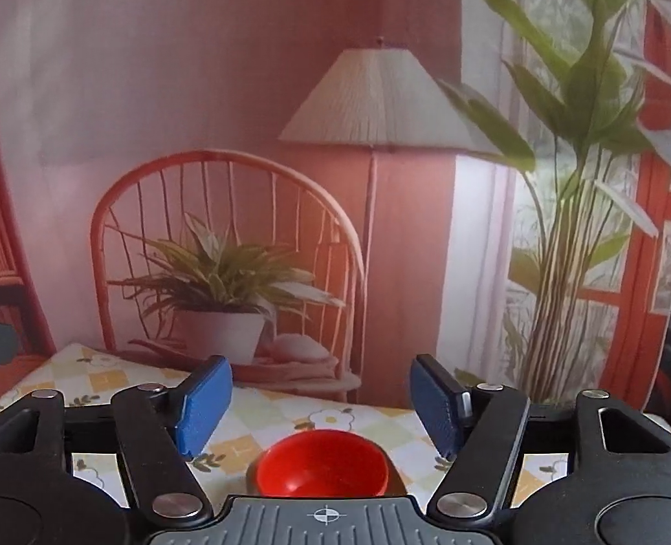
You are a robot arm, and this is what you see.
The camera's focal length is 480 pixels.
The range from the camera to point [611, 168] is 60 centimetres.
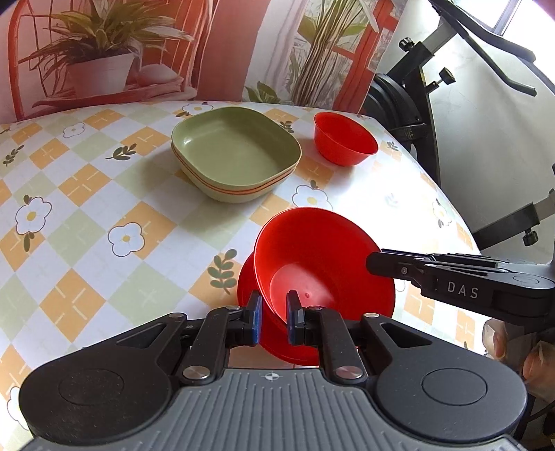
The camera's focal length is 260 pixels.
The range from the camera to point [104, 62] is 35 centimetres.
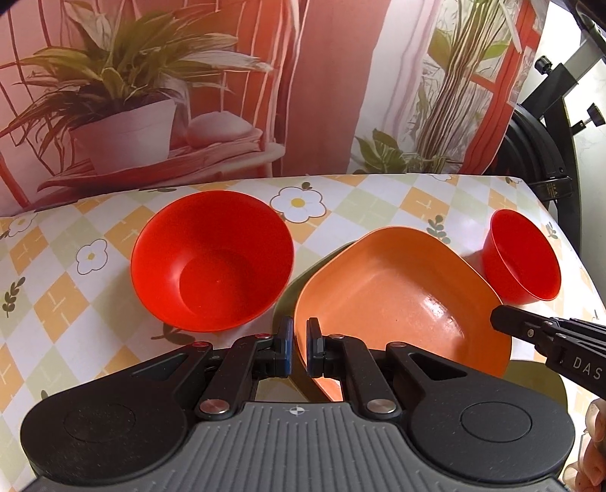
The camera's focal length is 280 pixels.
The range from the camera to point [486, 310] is 18 centimetres.
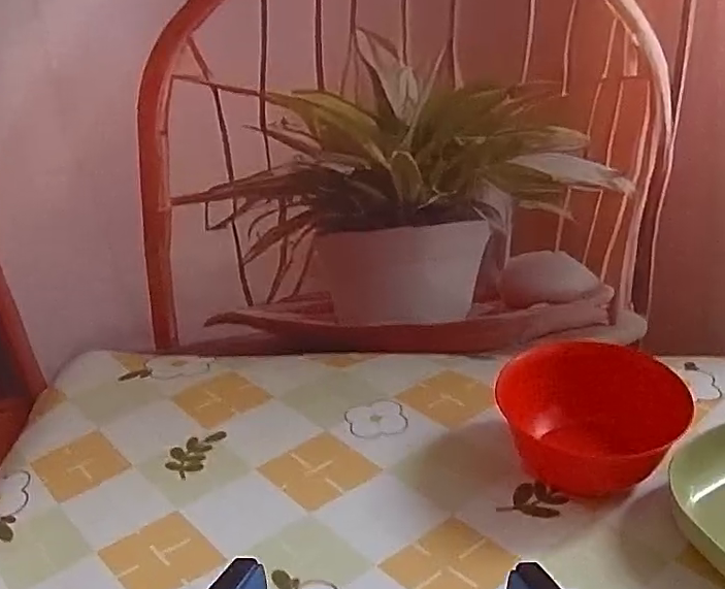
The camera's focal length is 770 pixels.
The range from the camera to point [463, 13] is 53 centimetres.
